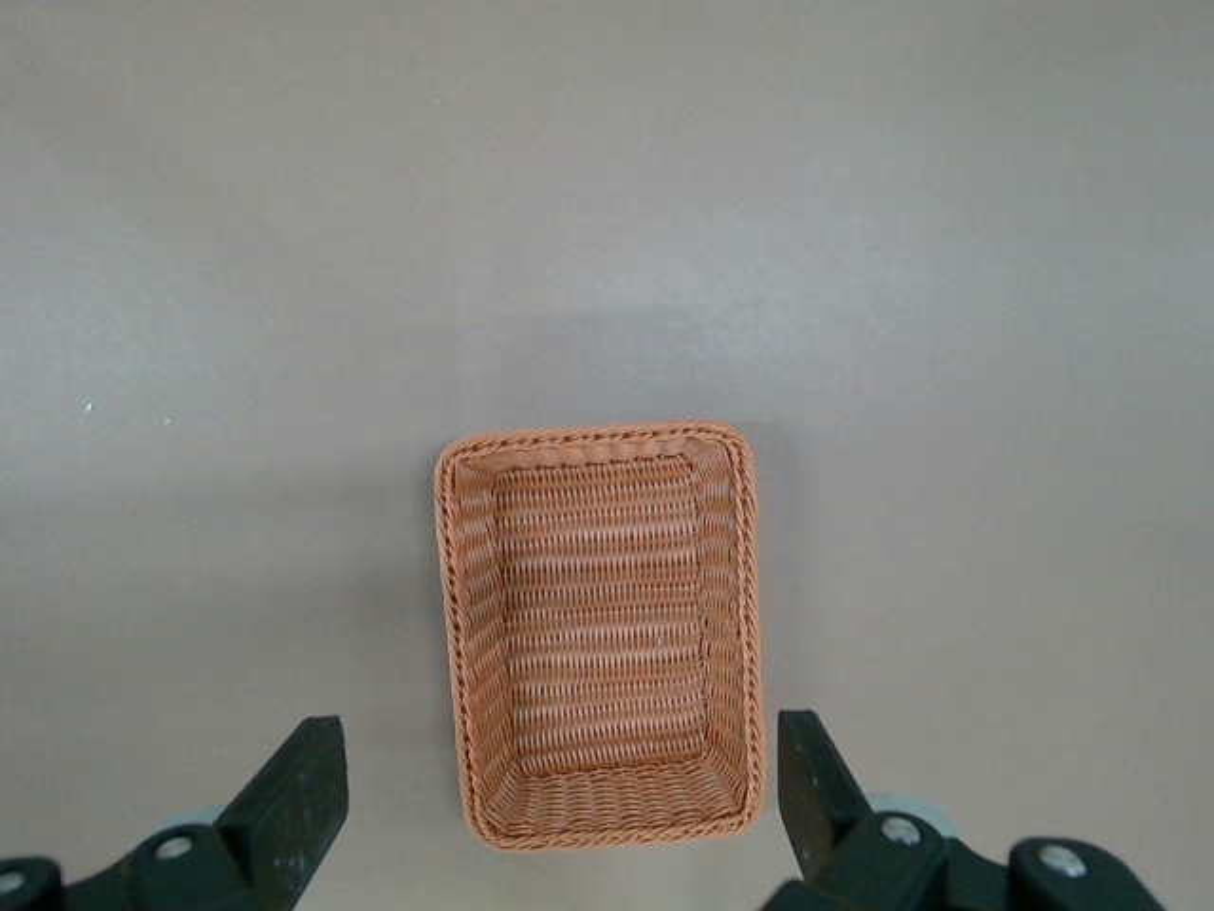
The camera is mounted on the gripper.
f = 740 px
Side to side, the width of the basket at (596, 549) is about 24 centimeters.
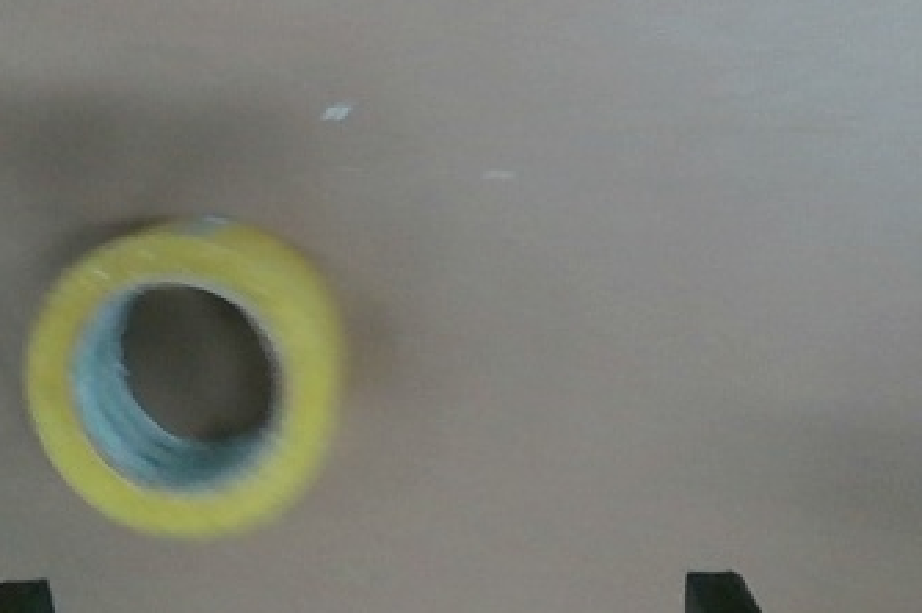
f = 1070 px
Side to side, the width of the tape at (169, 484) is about 11 centimeters.
